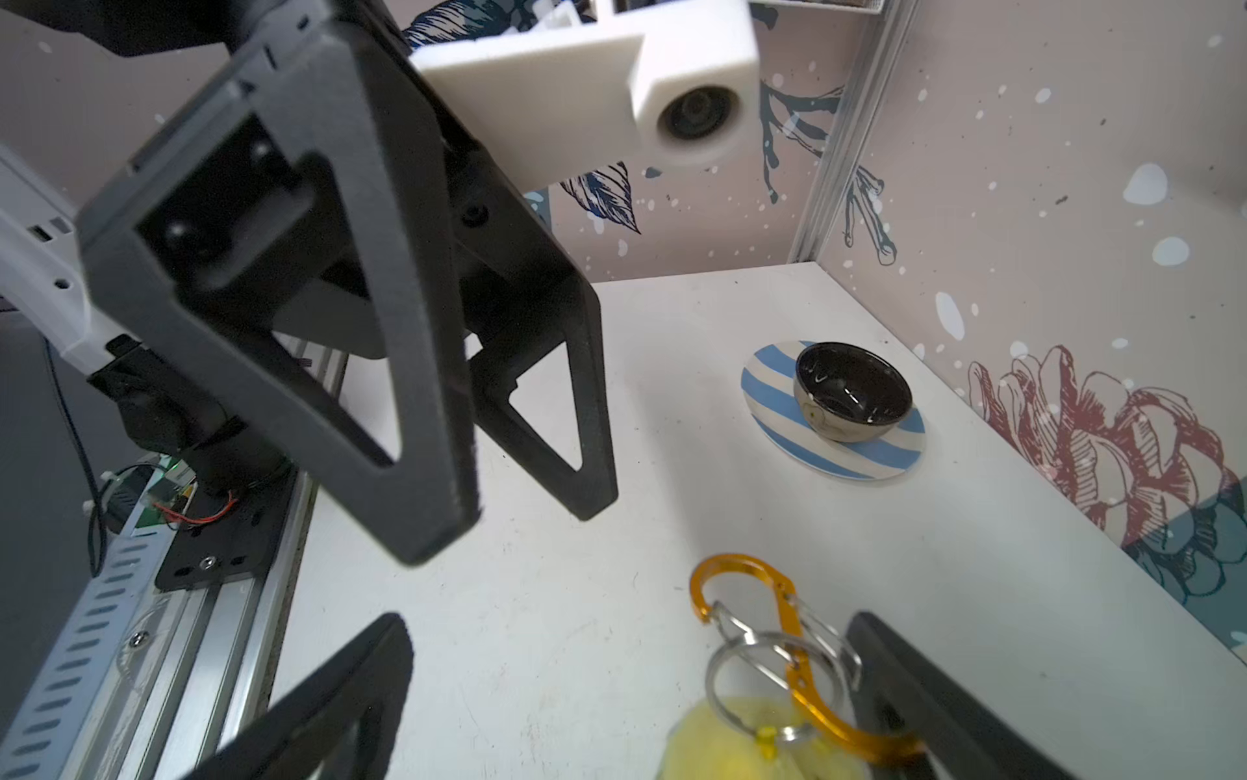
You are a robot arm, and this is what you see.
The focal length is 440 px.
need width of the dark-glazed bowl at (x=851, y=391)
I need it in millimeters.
118 mm
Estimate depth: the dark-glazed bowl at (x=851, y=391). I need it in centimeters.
47.3 cm
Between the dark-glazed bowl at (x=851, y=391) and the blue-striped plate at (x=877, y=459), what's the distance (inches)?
2.8 in
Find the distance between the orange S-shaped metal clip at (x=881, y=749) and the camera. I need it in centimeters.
8.3 cm
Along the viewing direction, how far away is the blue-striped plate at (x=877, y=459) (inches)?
17.7 in
